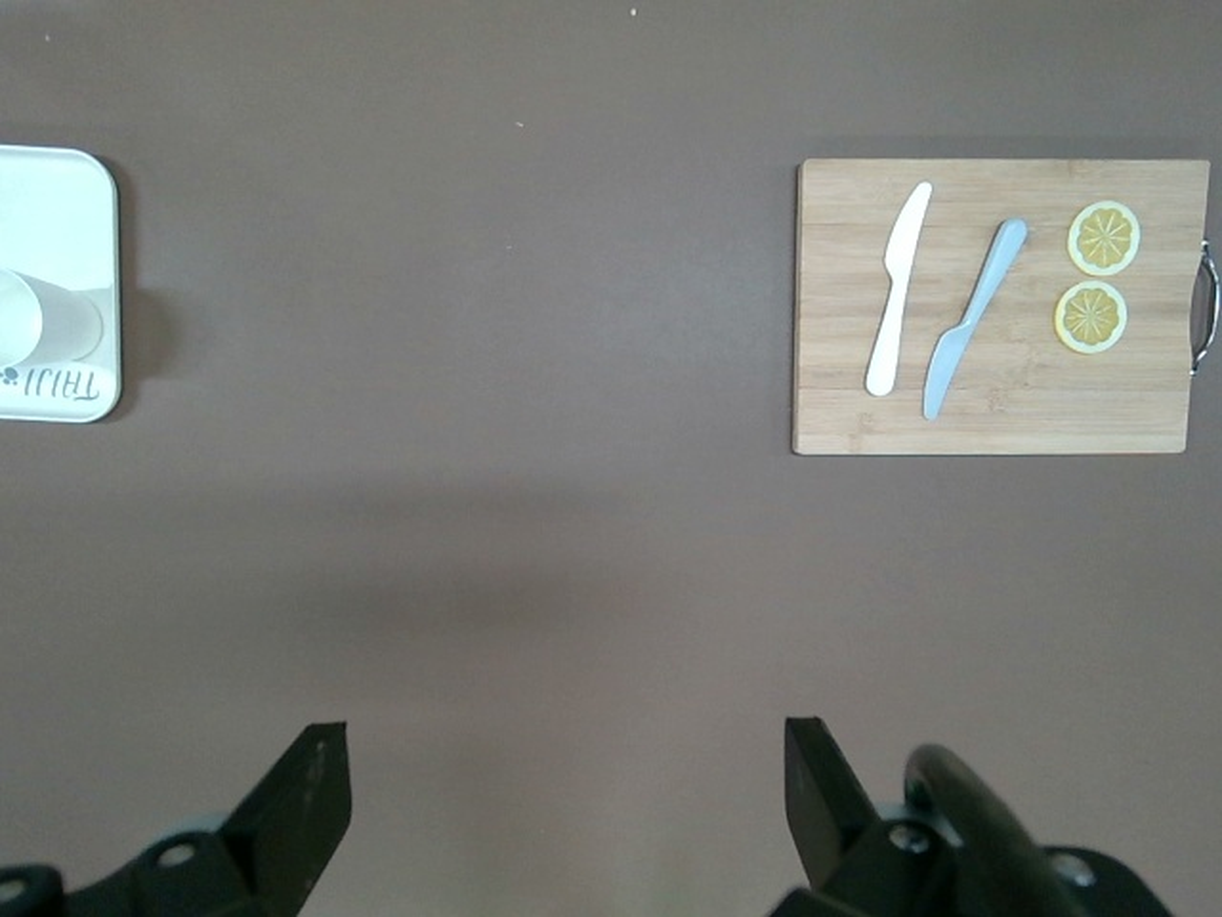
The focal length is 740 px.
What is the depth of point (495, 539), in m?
0.636
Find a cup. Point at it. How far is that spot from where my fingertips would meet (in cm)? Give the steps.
Where the fingertips would meet: at (566, 730), depth: about 16.4 cm
Cup: at (44, 318), depth: about 53.9 cm
Forward = object depth - fingertip depth = 53.9 - 16.4 = 37.5 cm
Right of the fingertips: about -41.0 cm
Down from the fingertips: about -16.6 cm
Straight-line distance = sqrt(forward^2 + right^2 + down^2) = sqrt(37.5^2 + (-41.0)^2 + (-16.6)^2) = 58.0 cm
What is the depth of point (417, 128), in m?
0.599
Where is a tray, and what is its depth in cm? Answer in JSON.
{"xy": [79, 191], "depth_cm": 59.6}
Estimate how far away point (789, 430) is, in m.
0.626
